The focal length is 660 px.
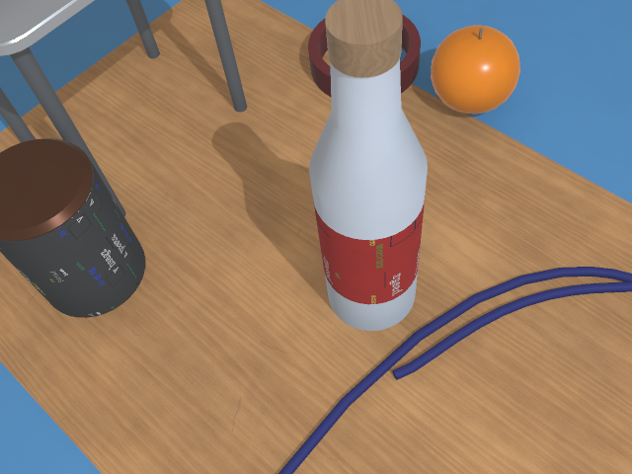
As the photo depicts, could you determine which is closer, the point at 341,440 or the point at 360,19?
the point at 360,19

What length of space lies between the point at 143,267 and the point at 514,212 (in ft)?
0.883

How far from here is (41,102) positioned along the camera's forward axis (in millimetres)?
391

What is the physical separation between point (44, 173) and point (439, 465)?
0.947 ft

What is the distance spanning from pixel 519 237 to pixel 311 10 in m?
0.297

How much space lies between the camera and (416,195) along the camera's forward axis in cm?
32.1

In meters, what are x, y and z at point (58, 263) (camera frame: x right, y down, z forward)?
(-0.153, 0.016, 0.392)

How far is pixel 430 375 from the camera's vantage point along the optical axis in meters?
0.414

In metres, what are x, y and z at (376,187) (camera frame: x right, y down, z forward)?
(0.029, -0.023, 0.307)

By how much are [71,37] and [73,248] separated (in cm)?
31.3

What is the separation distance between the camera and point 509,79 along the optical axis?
1.587 ft

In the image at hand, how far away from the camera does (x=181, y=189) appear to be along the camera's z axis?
1.674ft

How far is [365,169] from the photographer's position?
0.301m

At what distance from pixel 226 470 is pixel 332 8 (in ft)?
0.899

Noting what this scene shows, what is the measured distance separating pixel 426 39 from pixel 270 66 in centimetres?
13.9

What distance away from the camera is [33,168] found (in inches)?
15.28

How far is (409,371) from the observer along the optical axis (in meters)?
0.411

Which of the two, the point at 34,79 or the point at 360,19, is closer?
the point at 360,19

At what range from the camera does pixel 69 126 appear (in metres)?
0.413

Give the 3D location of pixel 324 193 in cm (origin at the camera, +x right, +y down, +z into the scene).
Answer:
(0.4, -2.2, 32.2)
